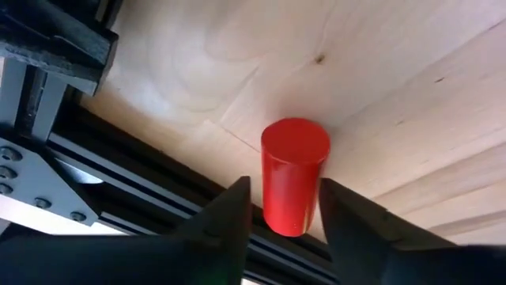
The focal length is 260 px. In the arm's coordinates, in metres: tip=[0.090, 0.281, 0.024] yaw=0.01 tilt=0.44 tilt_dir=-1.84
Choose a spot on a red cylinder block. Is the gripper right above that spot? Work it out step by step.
Red cylinder block: at (294, 174)
Where the gripper would land: (278, 188)
Gap right in the picture: about 0.006 m
Gap up in the picture: about 0.011 m
Picture right, in the arm's axes = (cos(yaw), sin(yaw)) = (cos(0.01), sin(0.01)) = (1.000, 0.010)
Picture up, in the arm's axes = (-sin(yaw), cos(yaw)) = (-0.010, 1.000)
Move = gap right * picture right + gap up * picture up = 0.006 * (1.000, 0.010) + 0.011 * (-0.010, 1.000) = (0.006, 0.011) m
Target = tip + move = (0.090, 0.281) + (0.006, 0.011) = (0.096, 0.292) m
Distance to move = sqrt(0.006^2 + 0.011^2) = 0.013 m
Lined up (within 0.02 m)? 0.013 < 0.02, so yes
